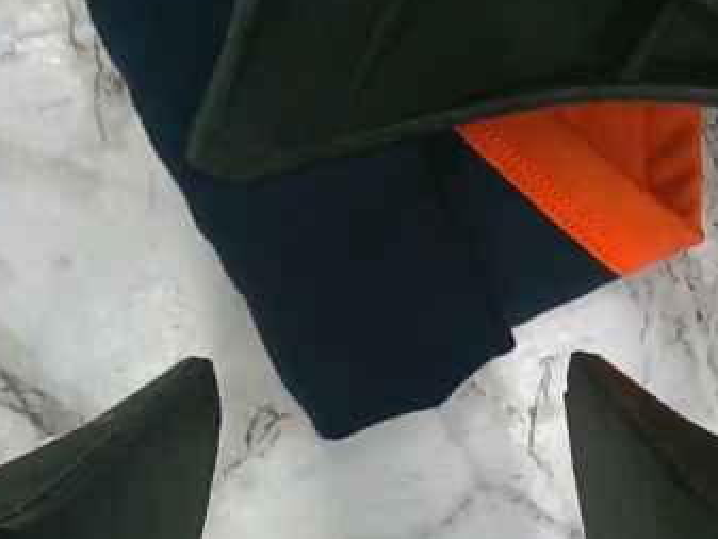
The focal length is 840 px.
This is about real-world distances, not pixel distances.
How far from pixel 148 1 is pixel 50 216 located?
57mm

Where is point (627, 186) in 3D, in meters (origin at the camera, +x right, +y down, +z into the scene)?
(0.059, -0.018, 0.180)

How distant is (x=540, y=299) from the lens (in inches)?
7.51

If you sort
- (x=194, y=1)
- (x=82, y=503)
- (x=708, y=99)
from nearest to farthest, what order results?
(x=82, y=503) → (x=708, y=99) → (x=194, y=1)

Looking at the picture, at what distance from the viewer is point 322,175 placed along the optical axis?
0.585ft

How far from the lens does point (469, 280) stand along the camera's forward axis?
181 millimetres

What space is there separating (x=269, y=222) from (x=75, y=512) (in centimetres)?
9.8

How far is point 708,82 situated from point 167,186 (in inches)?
4.80

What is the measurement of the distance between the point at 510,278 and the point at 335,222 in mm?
41

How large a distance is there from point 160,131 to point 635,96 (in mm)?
101

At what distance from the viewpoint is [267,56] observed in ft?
0.484

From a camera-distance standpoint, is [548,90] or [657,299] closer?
[548,90]

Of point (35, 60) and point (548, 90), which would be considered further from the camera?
point (35, 60)

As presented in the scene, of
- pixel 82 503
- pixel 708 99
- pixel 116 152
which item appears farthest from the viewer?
pixel 116 152

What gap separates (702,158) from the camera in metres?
0.200

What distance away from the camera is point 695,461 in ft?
0.296

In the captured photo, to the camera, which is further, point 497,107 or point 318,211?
point 318,211

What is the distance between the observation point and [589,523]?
128 mm

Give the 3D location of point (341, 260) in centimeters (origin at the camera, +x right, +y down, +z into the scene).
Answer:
(-0.3, -0.2, 18.1)

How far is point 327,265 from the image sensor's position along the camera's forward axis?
0.596 ft

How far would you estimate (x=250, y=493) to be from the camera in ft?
0.704

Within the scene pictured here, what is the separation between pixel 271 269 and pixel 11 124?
6.8 cm

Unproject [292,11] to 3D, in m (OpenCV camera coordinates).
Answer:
(-0.011, -0.043, 0.141)
